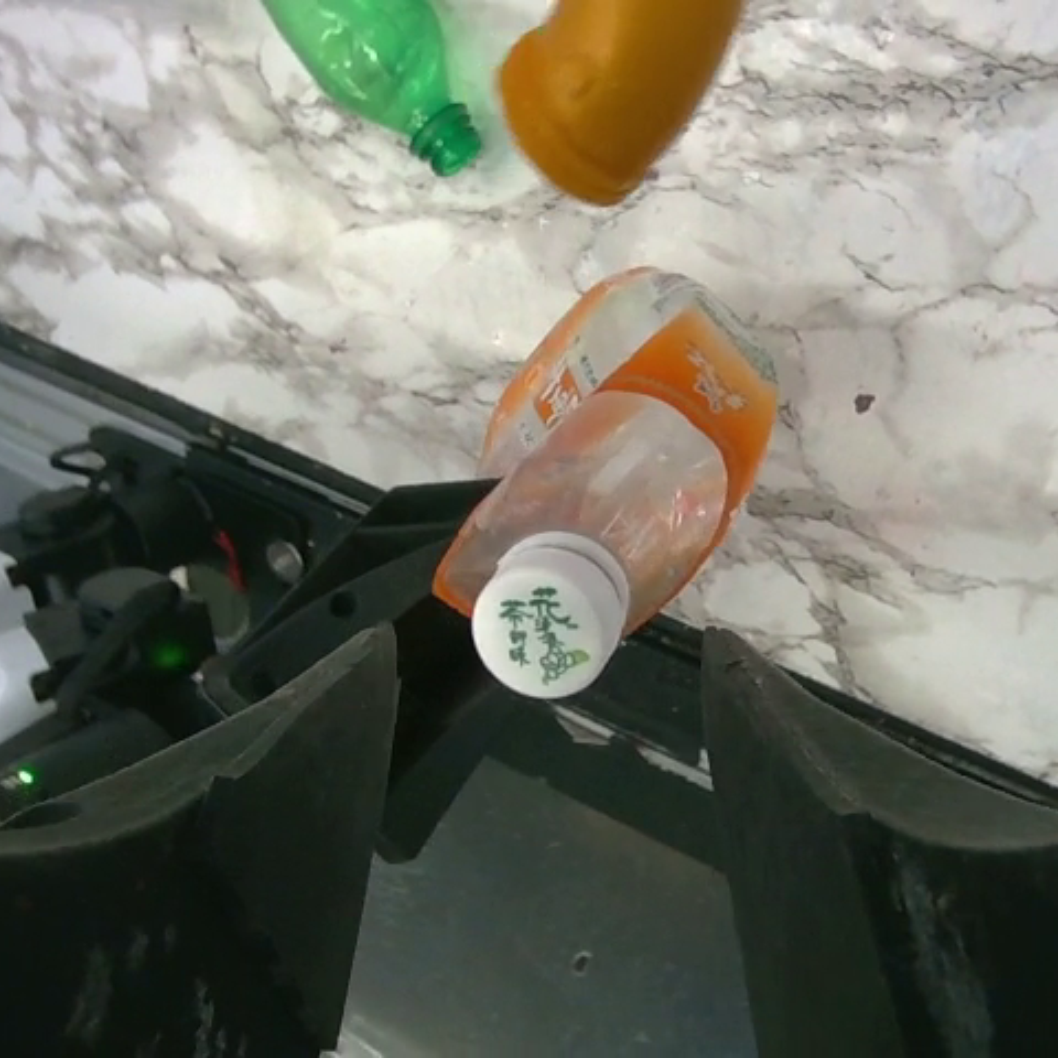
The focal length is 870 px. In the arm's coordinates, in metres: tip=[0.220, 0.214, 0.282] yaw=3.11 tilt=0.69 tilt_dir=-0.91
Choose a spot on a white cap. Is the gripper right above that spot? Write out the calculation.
White cap: pixel (552, 611)
Going straight down, the gripper lands at: (701, 515)
Gap right in the picture ≈ -0.012 m
Gap up in the picture ≈ -0.005 m
Picture right, in the arm's axes = (cos(yaw), sin(yaw)) = (cos(3.11), sin(3.11)) = (-1.000, 0.032)
Picture up, in the arm's axes = (-sin(yaw), cos(yaw)) = (-0.032, -1.000)
Move = gap right × picture right + gap up × picture up = -0.012 × (-1.000, 0.032) + (-0.005) × (-0.032, -1.000) = (0.012, 0.005) m
New position = tip + move = (0.220, 0.214) + (0.012, 0.005) = (0.232, 0.219) m
Distance to move = √(0.012² + 0.005²) = 0.013 m
Lined up (within 0.02 m)? 0.013 < 0.02, so yes
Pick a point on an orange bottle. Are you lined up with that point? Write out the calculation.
Orange bottle: pixel (629, 430)
Going straight down, the gripper lands at: (701, 515)
Gap right in the picture ≈ -0.018 m
Gap up in the picture ≈ 0.020 m
Picture right, in the arm's axes = (cos(yaw), sin(yaw)) = (cos(3.11), sin(3.11)) = (-1.000, 0.032)
Picture up, in the arm's axes = (-sin(yaw), cos(yaw)) = (-0.032, -1.000)
Move = gap right × picture right + gap up × picture up = -0.018 × (-1.000, 0.032) + 0.020 × (-0.032, -1.000) = (0.017, -0.021) m
New position = tip + move = (0.220, 0.214) + (0.017, -0.021) = (0.237, 0.193) m
Distance to move = √(0.017² + (-0.021)²) = 0.027 m
Lined up (within 0.02 m)? 0.027 ≥ 0.02, so no
